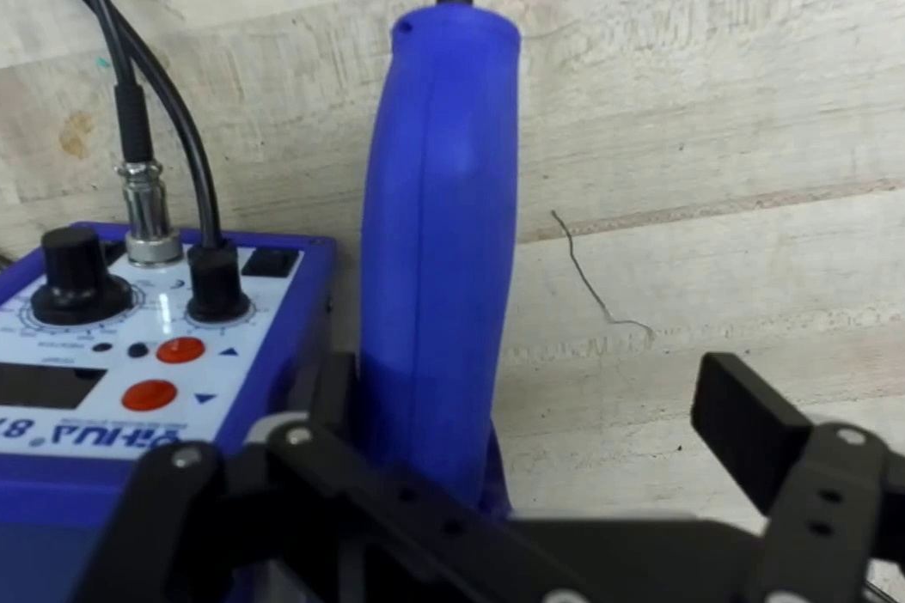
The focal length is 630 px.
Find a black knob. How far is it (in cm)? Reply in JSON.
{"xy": [73, 280], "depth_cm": 17.3}
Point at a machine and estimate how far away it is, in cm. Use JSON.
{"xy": [80, 482], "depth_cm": 12.1}
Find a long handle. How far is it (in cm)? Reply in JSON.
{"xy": [437, 250], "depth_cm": 14.1}
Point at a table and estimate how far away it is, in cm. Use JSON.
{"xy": [768, 275], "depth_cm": 24.1}
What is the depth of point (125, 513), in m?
0.093
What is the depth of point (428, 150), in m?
0.138
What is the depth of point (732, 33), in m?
0.203
